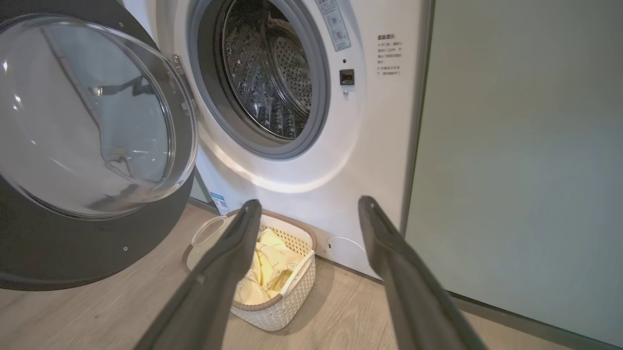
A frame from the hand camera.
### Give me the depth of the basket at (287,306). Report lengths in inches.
18.1 in

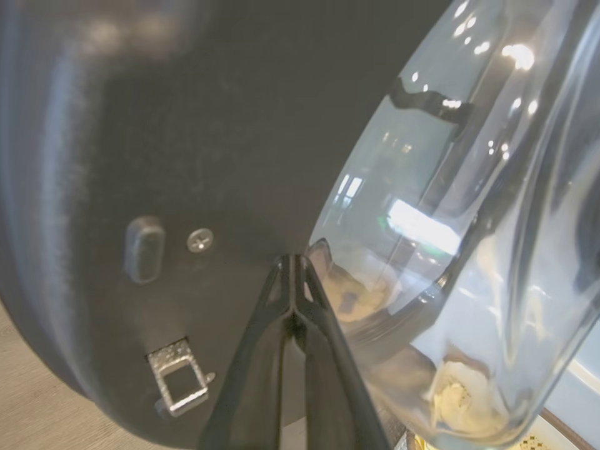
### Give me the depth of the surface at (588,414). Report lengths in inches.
15.9 in

